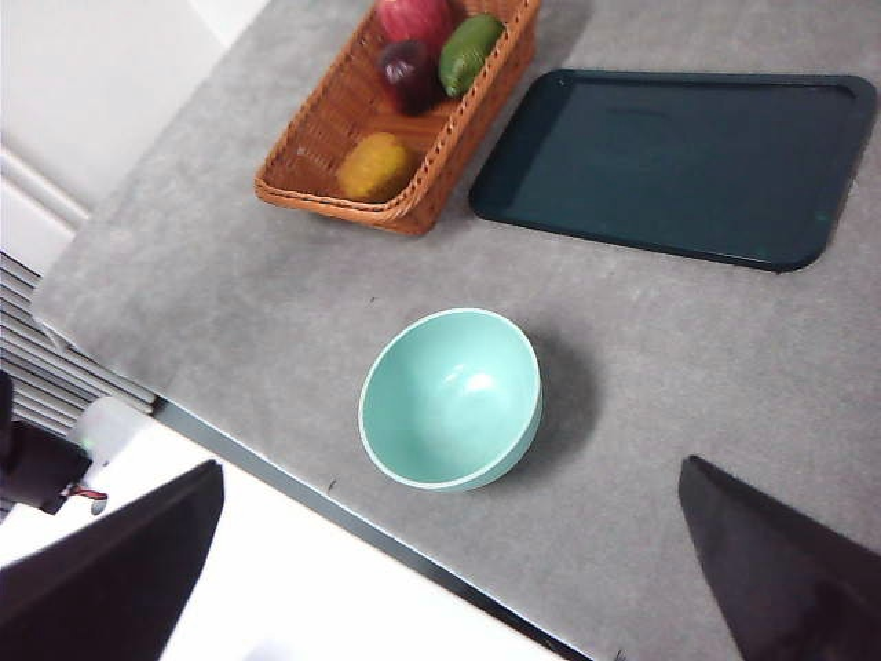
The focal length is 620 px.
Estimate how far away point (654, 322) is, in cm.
40.7
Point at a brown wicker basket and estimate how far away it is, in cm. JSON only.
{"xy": [320, 154], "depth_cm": 60.6}
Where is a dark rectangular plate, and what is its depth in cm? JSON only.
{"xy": [673, 167], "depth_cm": 46.0}
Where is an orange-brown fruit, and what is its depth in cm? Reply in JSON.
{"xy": [375, 167], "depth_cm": 52.2}
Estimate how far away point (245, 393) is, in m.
0.525
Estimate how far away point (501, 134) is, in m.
0.554
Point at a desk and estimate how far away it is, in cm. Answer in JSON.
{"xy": [207, 288], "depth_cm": 62.0}
